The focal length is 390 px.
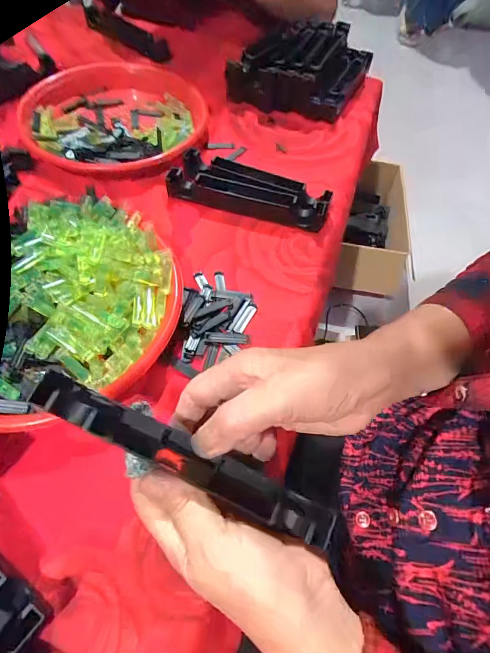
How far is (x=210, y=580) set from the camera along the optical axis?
209 millimetres

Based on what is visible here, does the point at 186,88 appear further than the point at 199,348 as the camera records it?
Yes

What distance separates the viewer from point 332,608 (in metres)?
0.22

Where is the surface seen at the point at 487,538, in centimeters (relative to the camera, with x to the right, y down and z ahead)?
(14.7, 12.8, 23.4)

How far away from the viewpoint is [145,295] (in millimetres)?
374

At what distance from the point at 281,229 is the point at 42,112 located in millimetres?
372

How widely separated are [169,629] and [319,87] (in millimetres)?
696

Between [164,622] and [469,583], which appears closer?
[469,583]

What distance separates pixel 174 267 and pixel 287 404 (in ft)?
0.74

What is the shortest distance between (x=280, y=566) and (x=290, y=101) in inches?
25.96

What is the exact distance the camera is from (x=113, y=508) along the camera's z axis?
0.31 m

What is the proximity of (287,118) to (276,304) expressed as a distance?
1.141ft

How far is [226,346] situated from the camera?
38.4 centimetres

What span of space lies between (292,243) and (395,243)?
77.9cm

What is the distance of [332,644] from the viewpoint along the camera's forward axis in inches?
7.80

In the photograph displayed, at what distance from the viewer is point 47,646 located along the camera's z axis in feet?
0.85

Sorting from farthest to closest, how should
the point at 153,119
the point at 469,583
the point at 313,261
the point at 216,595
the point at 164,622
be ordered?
the point at 153,119 > the point at 313,261 > the point at 164,622 > the point at 469,583 > the point at 216,595

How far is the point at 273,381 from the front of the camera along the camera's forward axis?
0.722ft

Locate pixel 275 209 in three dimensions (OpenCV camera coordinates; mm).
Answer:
(37, -142, 466)

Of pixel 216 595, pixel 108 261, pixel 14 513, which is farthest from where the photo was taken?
pixel 108 261

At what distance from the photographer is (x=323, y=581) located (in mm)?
224

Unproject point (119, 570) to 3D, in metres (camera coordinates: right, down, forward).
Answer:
(-0.093, 0.182, 0.287)

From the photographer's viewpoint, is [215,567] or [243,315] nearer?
[215,567]
